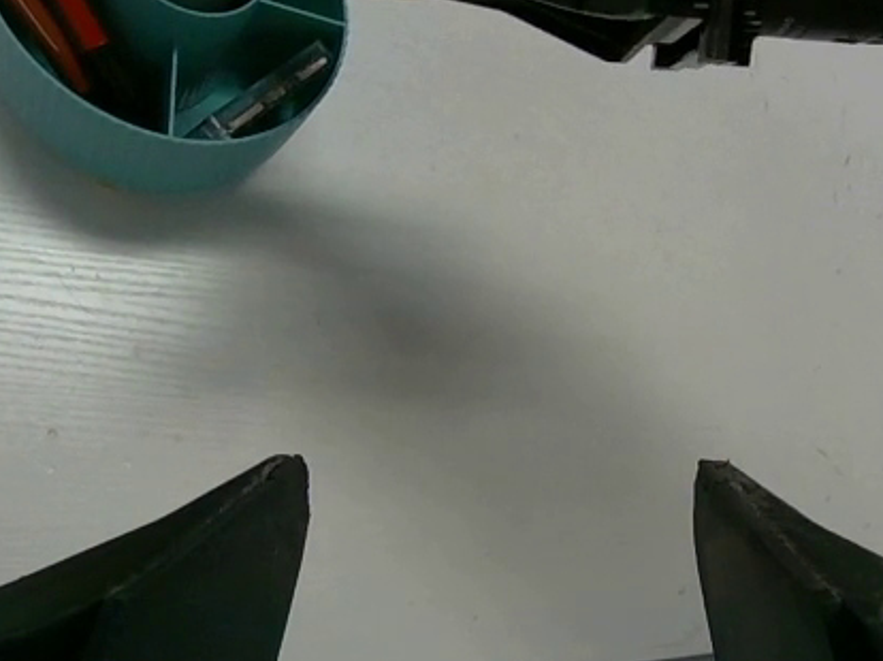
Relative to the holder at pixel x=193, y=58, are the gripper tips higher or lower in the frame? lower
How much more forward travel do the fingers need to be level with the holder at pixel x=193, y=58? 24.6 cm
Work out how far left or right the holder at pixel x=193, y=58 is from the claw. left by 13.8 cm
